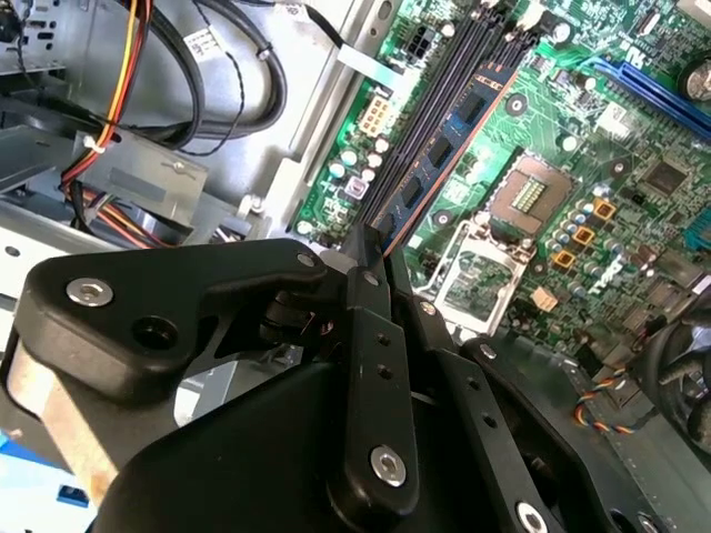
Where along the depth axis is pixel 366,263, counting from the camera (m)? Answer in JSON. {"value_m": 0.132}
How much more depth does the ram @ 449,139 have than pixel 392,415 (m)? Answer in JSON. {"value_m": 0.084}
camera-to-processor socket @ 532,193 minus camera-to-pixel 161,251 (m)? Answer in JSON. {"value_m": 0.178}
